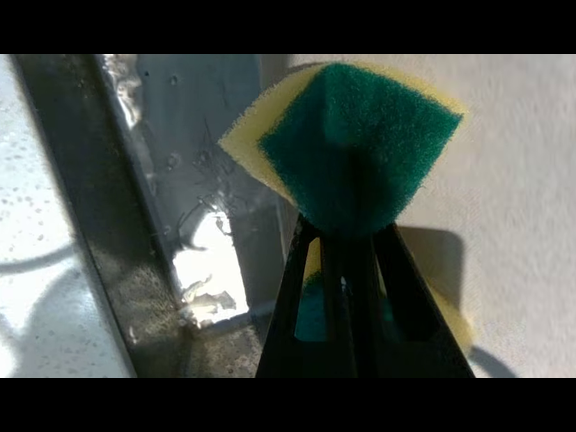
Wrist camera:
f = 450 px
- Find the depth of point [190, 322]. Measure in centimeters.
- 50.2 centimetres
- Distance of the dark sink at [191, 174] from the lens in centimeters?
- 49.8 centimetres
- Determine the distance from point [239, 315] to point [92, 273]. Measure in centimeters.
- 24.1 centimetres
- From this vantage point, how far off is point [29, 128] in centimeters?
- 28.6 centimetres
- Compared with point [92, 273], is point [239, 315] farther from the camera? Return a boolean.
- true
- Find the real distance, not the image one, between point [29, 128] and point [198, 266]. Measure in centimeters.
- 25.0 centimetres
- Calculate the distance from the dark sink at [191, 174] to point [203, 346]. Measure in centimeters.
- 18.8 centimetres
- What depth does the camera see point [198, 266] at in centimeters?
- 50.2 centimetres
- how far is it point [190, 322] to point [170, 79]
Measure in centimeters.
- 26.4 centimetres
